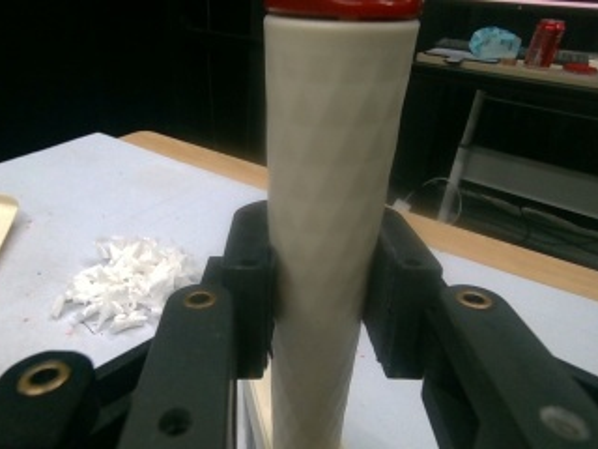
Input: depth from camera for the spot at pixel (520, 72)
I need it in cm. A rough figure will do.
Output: Approximately 104 centimeters.
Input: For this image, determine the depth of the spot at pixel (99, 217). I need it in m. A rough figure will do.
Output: Depth: 0.46 meters.
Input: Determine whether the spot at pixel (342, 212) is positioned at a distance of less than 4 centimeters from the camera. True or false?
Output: False
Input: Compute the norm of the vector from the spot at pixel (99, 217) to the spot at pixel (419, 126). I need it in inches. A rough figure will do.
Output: Estimated: 61 inches.
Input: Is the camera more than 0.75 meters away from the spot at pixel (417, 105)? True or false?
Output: True
